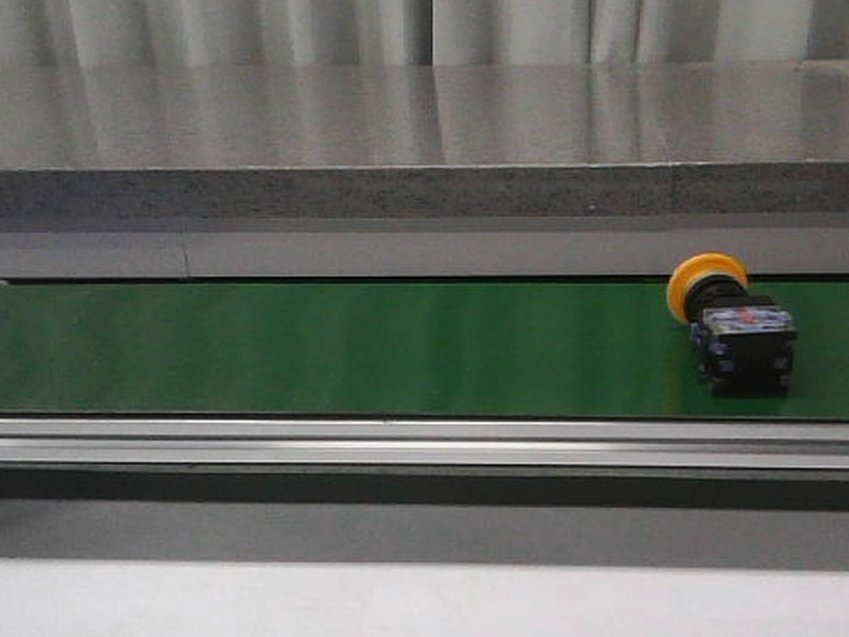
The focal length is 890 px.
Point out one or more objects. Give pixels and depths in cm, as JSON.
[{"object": "aluminium conveyor front rail", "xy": [242, 444], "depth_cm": 36.9}, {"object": "grey stone slab bench", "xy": [28, 142], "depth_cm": 129.8}]
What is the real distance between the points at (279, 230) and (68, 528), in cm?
33.5
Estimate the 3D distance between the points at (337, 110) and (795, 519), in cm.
105.0
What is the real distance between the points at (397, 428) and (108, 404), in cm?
12.1
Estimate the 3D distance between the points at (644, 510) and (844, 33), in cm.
107.2
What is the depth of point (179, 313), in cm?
45.9
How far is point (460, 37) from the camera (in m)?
1.219
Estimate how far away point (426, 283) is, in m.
0.488
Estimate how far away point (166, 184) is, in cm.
66.4
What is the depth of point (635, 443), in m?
0.361
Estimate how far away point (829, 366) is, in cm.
38.9
